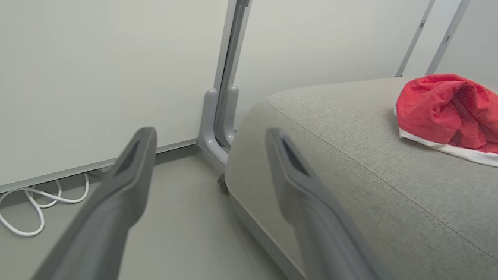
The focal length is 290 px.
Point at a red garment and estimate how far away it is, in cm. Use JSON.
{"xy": [451, 111], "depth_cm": 41.3}
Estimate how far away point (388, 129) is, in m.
0.47
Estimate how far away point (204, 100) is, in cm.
82.5
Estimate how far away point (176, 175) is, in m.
0.83
